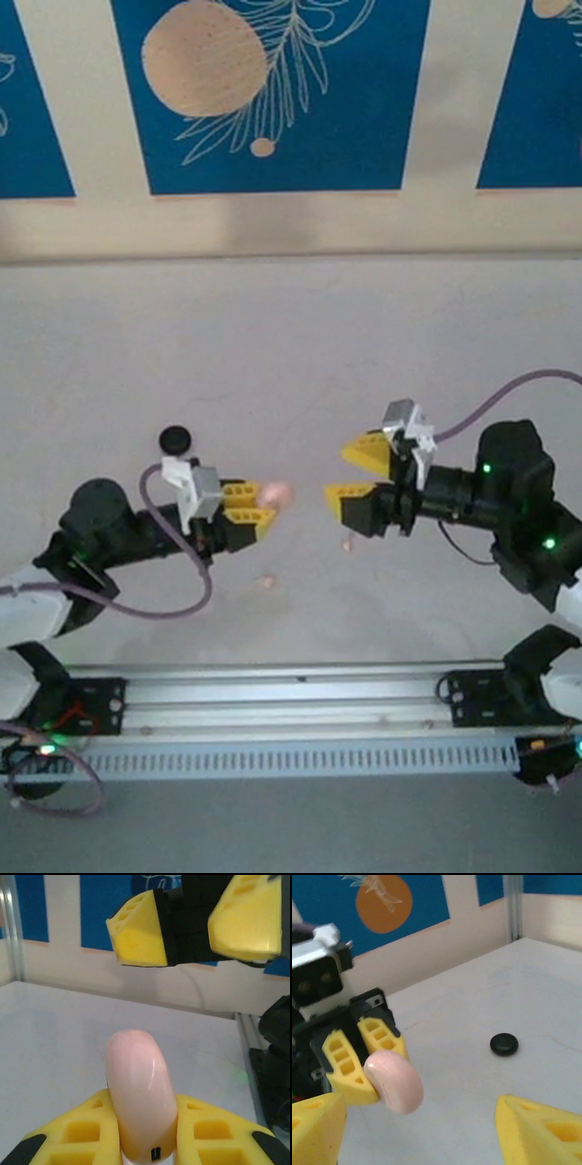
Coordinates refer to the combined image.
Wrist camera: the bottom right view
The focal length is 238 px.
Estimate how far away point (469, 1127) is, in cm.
33.5
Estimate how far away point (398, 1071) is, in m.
0.147
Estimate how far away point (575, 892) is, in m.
0.602
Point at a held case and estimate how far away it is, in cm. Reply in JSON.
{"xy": [395, 1081], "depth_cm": 14.6}
